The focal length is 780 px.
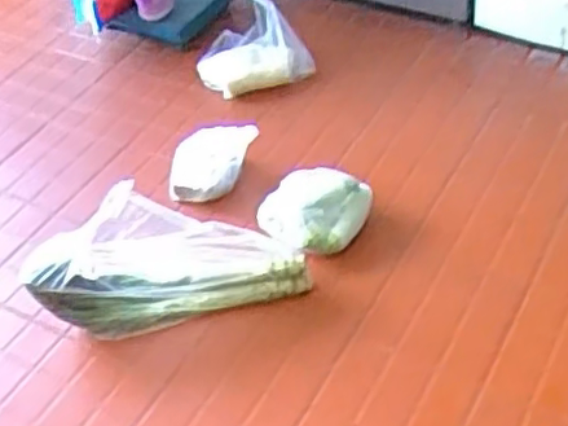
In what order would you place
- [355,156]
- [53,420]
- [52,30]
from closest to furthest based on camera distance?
[53,420]
[355,156]
[52,30]

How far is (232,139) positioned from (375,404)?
0.752 meters

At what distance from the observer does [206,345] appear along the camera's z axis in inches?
66.53

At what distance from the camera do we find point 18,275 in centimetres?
179.8

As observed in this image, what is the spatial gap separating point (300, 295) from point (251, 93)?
77.9 cm

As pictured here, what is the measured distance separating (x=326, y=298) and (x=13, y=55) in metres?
1.377

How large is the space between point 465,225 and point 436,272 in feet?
0.515

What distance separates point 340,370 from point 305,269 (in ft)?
0.786

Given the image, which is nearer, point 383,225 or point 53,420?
point 53,420

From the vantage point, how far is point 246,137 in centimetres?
195.5

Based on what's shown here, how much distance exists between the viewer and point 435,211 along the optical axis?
6.243 ft

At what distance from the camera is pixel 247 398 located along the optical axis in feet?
5.297

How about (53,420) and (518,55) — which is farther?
(518,55)

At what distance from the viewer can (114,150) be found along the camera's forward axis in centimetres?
202.9

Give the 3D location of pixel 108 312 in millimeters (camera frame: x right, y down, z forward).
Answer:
(-382, 217, 1717)

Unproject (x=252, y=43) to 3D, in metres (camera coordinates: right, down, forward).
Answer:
(-0.086, -0.471, 2.175)

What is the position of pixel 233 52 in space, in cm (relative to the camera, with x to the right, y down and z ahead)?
(-13.8, -43.9, 214.1)

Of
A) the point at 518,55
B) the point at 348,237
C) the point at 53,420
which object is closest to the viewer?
the point at 53,420

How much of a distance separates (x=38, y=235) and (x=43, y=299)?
32.1cm

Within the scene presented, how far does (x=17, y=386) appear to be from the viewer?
5.574 feet

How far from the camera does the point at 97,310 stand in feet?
5.616

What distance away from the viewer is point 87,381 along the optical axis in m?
1.671

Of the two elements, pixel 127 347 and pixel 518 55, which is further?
pixel 518 55
